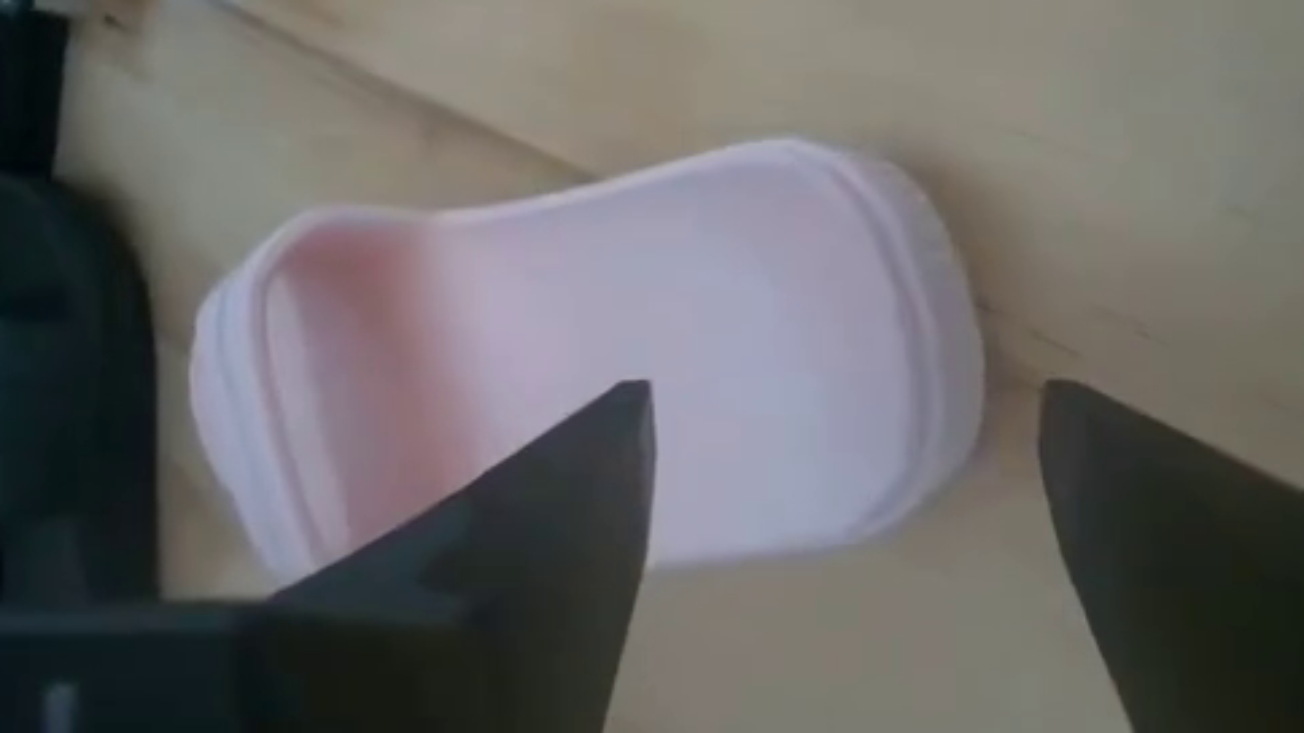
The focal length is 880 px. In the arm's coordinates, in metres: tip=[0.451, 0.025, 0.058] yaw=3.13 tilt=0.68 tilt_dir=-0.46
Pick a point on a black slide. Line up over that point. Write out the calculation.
Black slide: pixel (39, 359)
Where the gripper would land: (1050, 339)
Error right in the picture ≈ -0.373 m
Error up in the picture ≈ -0.038 m
Picture right, in the arm's axes = (cos(yaw), sin(yaw)) = (cos(3.13), sin(3.13)) = (-1.000, 0.012)
Picture up, in the arm's axes = (-sin(yaw), cos(yaw)) = (-0.012, -1.000)
Move = error right × picture right + error up × picture up = -0.373 × (-1.000, 0.012) + (-0.038) × (-0.012, -1.000) = (0.373, 0.034) m
New position = tip + move = (0.451, 0.025) + (0.373, 0.034) = (0.824, 0.059) m
Length of the move = √(0.373² + 0.034²) = 0.375 m
Lined up to begin with (within 0.02 m)? 0.375 ≥ 0.02, so no
